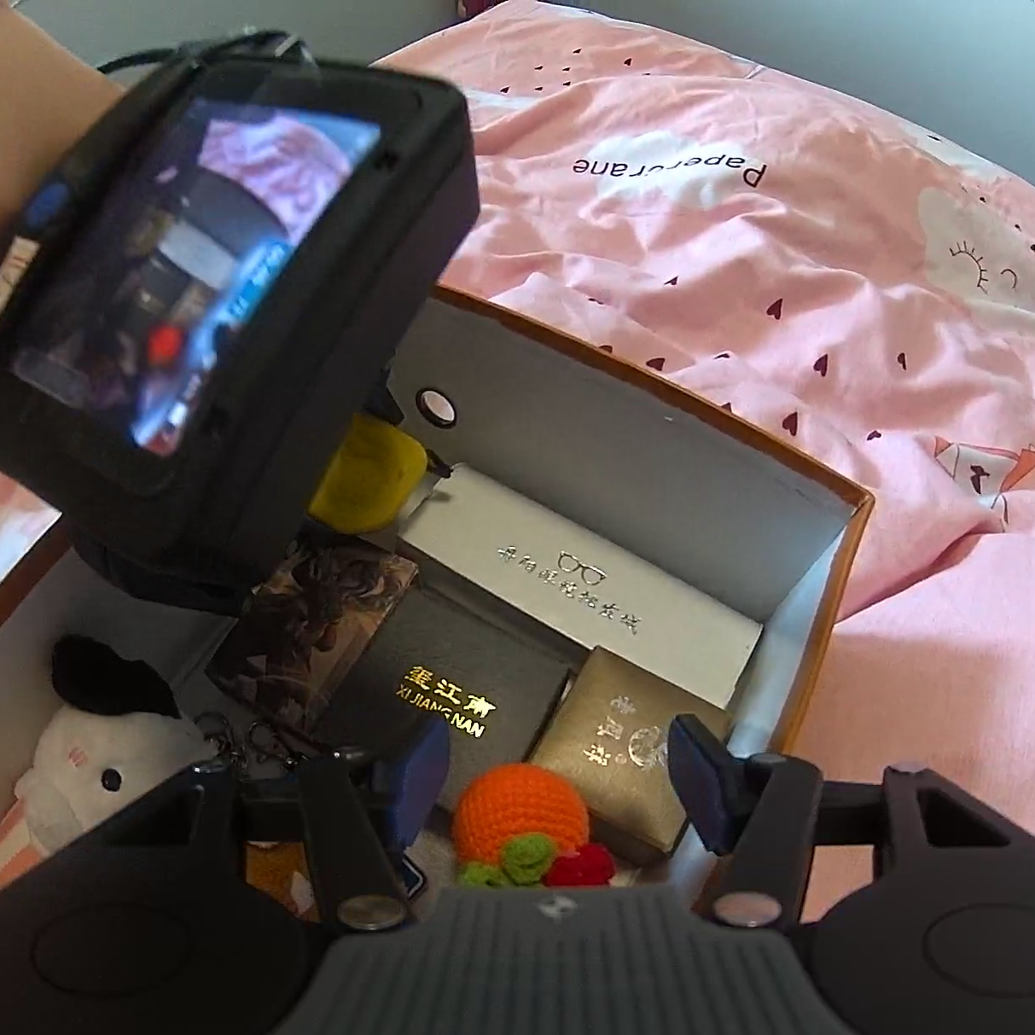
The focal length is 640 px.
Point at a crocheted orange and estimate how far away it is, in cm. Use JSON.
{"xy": [517, 799], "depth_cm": 18.3}
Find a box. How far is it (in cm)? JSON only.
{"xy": [593, 437], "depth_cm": 25.1}
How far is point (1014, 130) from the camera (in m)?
1.014
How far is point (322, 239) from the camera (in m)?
0.097
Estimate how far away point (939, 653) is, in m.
0.223
